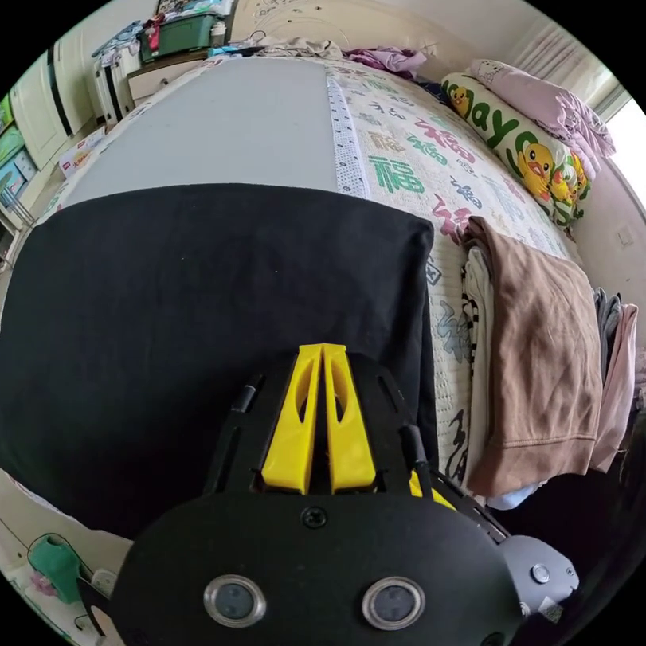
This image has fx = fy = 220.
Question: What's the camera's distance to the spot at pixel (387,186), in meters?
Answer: 0.385m

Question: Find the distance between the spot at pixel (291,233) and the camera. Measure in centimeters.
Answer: 25.0cm

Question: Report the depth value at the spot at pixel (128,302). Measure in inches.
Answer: 7.3in

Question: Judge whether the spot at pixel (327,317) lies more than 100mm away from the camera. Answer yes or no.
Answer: Yes

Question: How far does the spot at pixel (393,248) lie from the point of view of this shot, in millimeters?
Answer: 286mm

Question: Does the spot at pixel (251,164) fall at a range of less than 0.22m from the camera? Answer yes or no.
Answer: No

